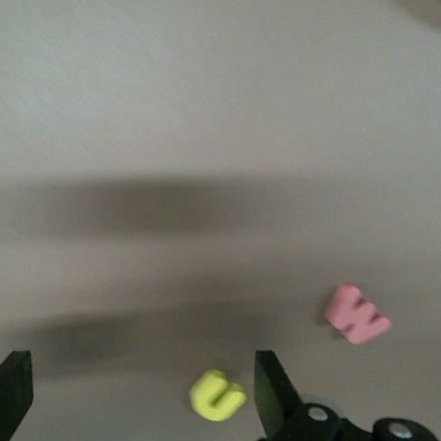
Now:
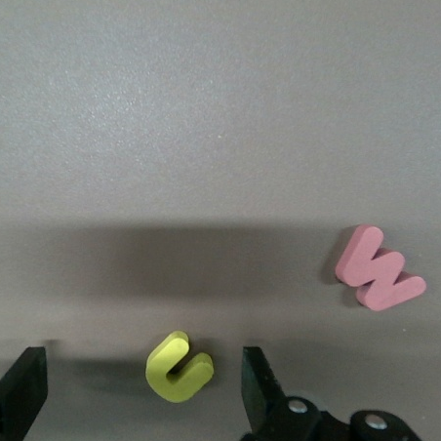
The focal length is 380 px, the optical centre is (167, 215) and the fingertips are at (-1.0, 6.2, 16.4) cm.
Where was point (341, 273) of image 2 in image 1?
[331, 320]
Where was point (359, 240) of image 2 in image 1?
[342, 297]
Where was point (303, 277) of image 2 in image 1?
[302, 320]
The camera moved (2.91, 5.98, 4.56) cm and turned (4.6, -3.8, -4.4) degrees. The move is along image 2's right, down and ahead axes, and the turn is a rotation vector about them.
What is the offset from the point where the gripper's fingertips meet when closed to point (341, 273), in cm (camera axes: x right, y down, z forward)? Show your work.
Same point in image 1: (331, 320)
Lens distortion: small
Without the rotation = (331, 320) rotated by (-4.6, 3.8, 4.4) degrees = (357, 372)
Shift in y = 372 − 273 = 99 px
Pixels from centre = 372 − 215 = 157 px
Depth = (focal length × move down − pixels from centre × move ahead) ÷ shift = (380 × 5.98 − 157 × 4.56) ÷ 99 = (2272.4 − 715.92) ÷ 99 = 1556.48 ÷ 99 = 15.7 cm
Right of the camera = (x − centre x) × depth ÷ focal length = (341 − 167) × 15.7 ÷ 380 = 7.2 cm
Down from the camera = (y − centre y) × depth ÷ focal length = (273 − 215) × 15.7 ÷ 380 = 2.4 cm
Offset = (right, down, depth) − fingertips = (7.2, 2.4, 15.7) − (-1.0, 6.2, 16.4) = (8.2, -3.8, -0.7) cm
If I closed now, would that point be between the fingertips? no
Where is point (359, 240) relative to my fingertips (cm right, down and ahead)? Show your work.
Same point in image 1: (342, 297)
Lens distortion: small
Without the rotation = (342, 297) rotated by (-4.6, 3.8, 4.4) degrees = (370, 348)
Shift in y = 348 − 240 = 108 px
Pixels from centre = 348 − 215 = 133 px
Depth = (focal length × move down − pixels from centre × move ahead) ÷ shift = (380 × 5.98 − 133 × 4.56) ÷ 108 = (2272.4 − 606.48) ÷ 108 = 1665.92 ÷ 108 = 15.4 cm
Right of the camera = (x − centre x) × depth ÷ focal length = (359 − 167) × 15.4 ÷ 380 = 7.8 cm
Down from the camera = (y − centre y) × depth ÷ focal length = (240 − 215) × 15.4 ÷ 380 = 1.0 cm
Offset = (right, down, depth) − fingertips = (7.8, 1.0, 15.4) − (-1.0, 6.2, 16.4) = (8.8, -5.2, -1.0) cm
If I closed now, would that point be between the fingertips? no
